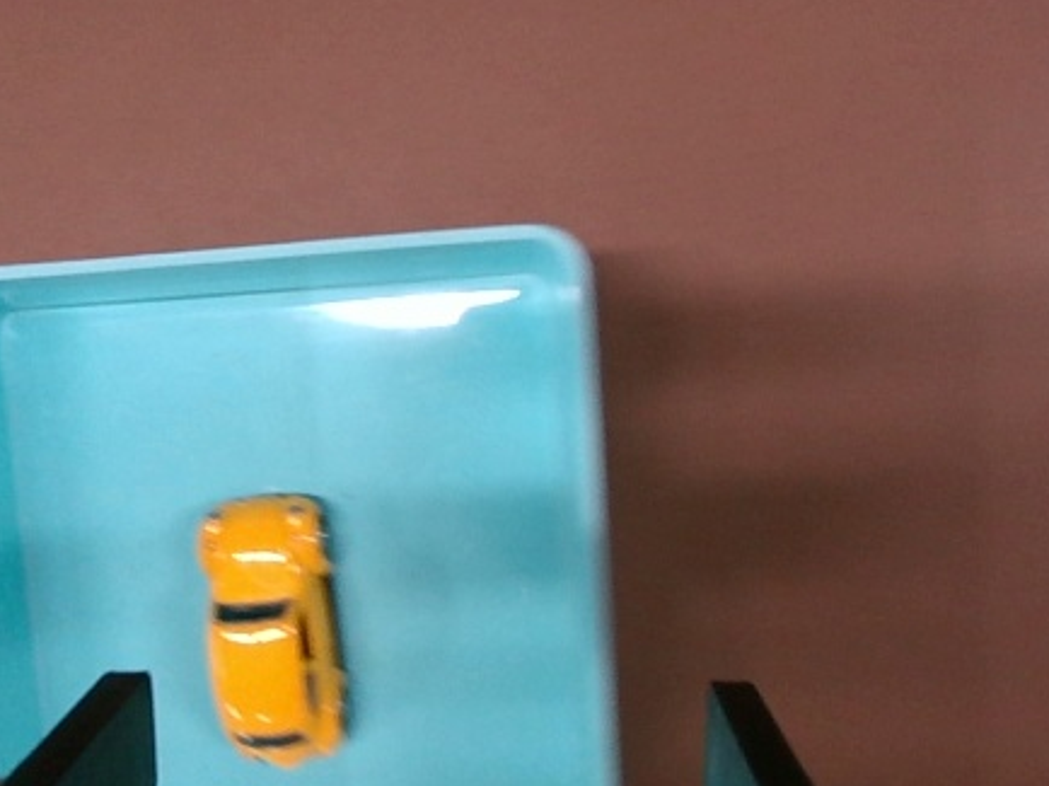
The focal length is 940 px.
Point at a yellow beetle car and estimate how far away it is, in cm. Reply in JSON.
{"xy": [276, 673], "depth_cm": 34.0}
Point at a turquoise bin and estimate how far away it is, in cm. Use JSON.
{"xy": [13, 441], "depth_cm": 38.5}
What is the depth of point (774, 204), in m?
0.36
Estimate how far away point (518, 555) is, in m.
0.38
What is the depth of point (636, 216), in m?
0.36
